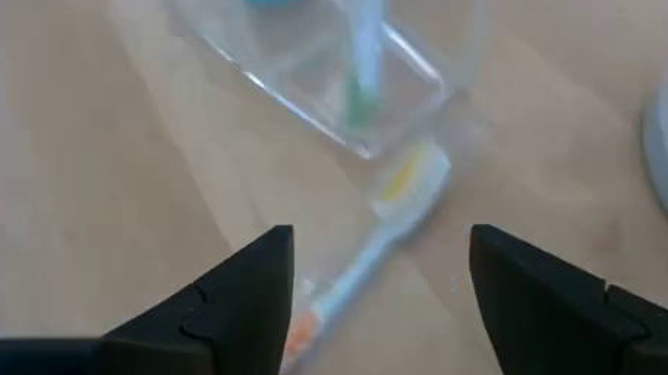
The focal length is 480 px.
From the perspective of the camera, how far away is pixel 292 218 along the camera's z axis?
160 millimetres

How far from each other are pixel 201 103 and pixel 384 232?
92mm

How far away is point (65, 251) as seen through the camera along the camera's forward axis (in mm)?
164

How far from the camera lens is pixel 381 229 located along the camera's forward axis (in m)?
0.153

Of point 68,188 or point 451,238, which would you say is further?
point 68,188

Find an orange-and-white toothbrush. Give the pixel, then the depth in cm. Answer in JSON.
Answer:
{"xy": [364, 255], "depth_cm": 14.9}

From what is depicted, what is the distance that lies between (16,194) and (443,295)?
0.523 feet

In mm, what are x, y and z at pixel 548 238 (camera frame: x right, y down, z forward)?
(66, 15, 145)

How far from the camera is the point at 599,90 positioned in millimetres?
169

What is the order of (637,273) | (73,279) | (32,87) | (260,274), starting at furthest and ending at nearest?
(32,87)
(73,279)
(637,273)
(260,274)

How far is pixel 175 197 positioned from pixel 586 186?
0.140m

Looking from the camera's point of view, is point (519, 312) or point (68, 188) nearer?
point (519, 312)

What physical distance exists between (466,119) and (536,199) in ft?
0.125

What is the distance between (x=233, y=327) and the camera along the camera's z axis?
64 mm

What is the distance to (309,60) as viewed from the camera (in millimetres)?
193

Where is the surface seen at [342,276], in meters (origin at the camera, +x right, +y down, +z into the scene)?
(0.002, 0.027, 0.148)

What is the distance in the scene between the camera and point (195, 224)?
16.3 cm

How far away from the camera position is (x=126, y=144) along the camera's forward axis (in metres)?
0.184
